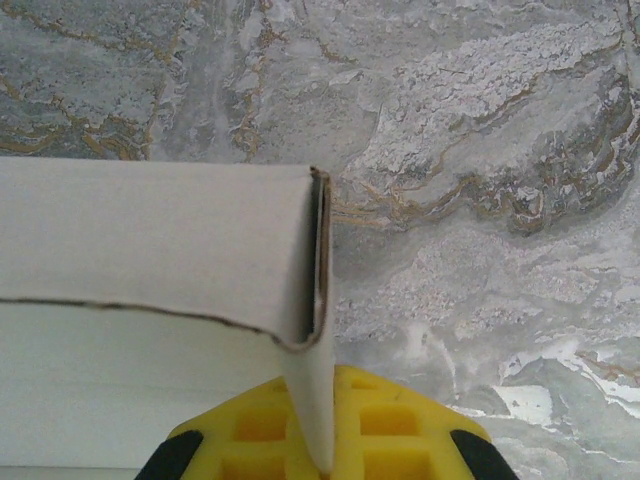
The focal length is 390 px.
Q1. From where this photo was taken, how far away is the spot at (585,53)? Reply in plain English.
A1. The depth at the spot at (585,53) is 197 millimetres.

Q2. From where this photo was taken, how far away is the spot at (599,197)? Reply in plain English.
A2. From the viewpoint of this photo, the spot at (599,197) is 200 millimetres away.

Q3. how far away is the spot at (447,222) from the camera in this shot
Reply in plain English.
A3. From the viewpoint of this photo, the spot at (447,222) is 186 millimetres away.

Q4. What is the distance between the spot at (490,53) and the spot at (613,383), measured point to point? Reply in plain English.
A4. Going straight from the spot at (490,53) to the spot at (613,383) covers 182 millimetres.

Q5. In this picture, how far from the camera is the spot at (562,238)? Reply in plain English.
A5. In camera coordinates, the spot at (562,238) has a depth of 197 millimetres.

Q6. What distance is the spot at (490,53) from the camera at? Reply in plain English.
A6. Measured from the camera, the spot at (490,53) is 188 millimetres away.

